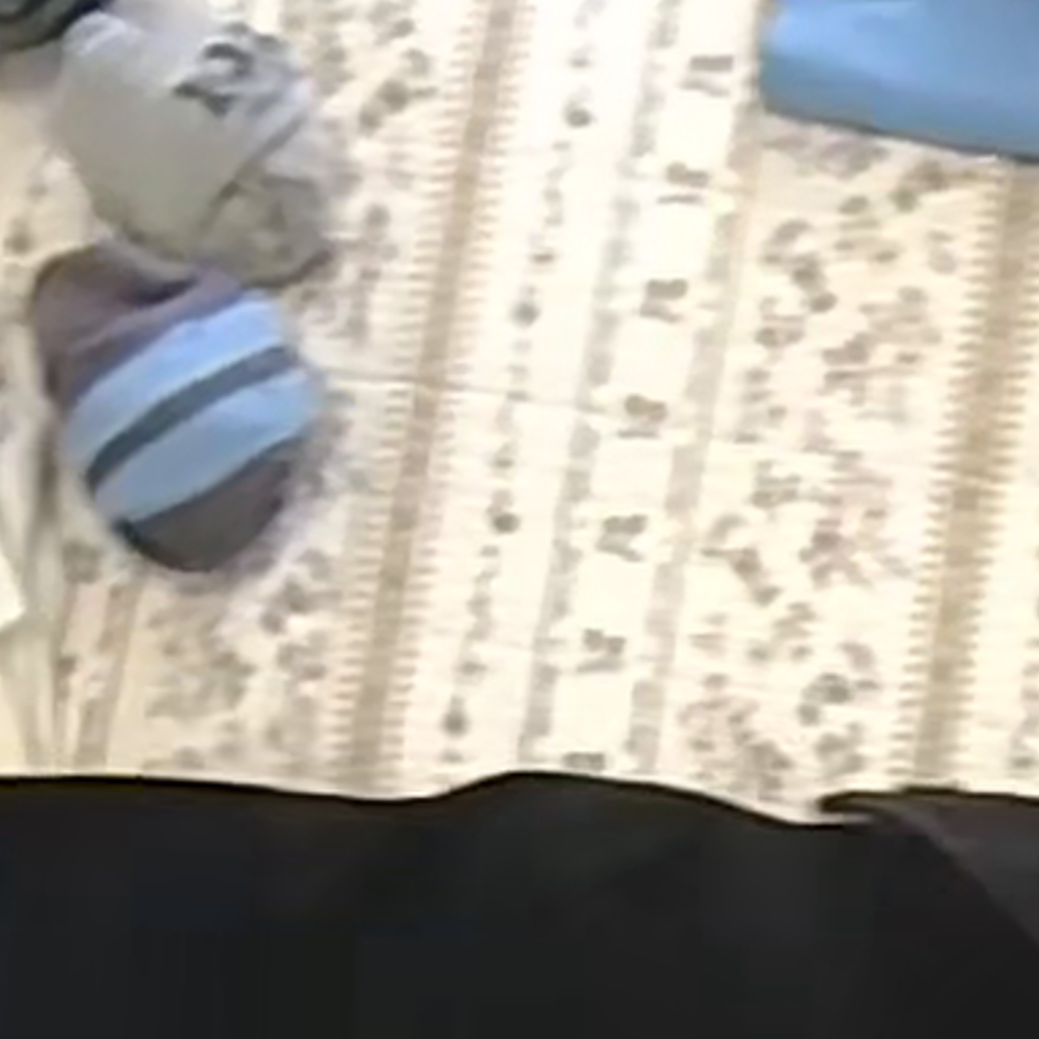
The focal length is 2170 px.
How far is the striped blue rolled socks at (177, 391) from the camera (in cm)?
56.2
